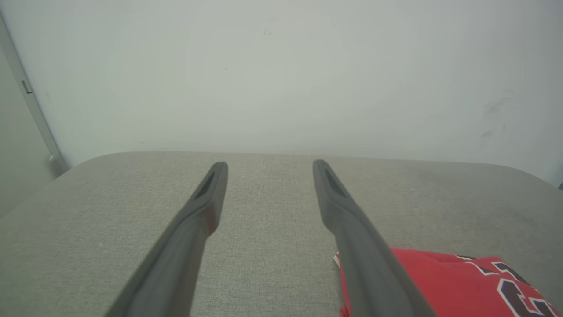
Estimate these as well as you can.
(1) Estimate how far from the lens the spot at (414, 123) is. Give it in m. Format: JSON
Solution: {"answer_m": 0.672}
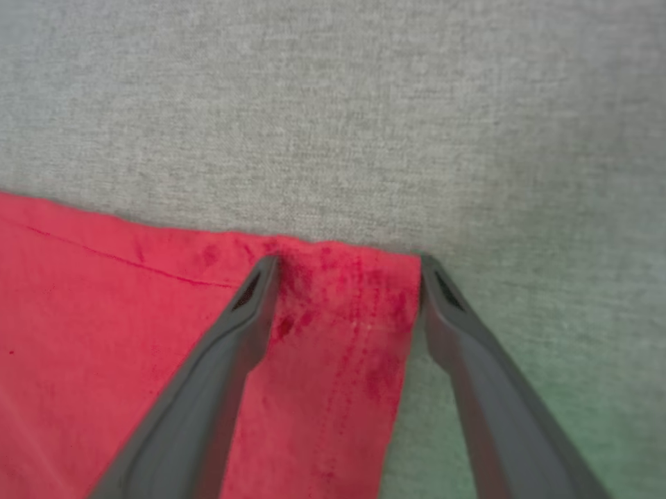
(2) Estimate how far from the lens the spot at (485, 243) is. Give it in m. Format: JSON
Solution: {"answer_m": 0.085}
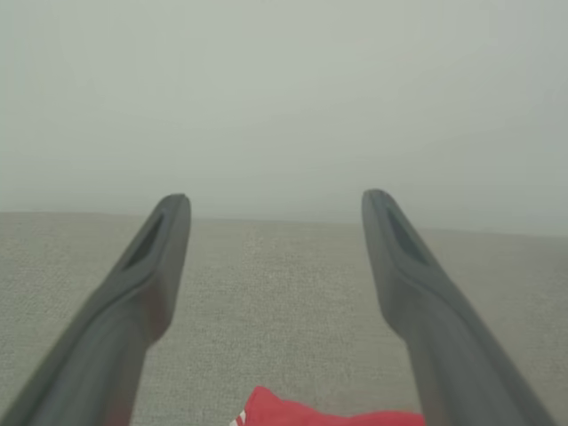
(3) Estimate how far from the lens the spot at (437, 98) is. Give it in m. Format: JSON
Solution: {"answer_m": 0.633}
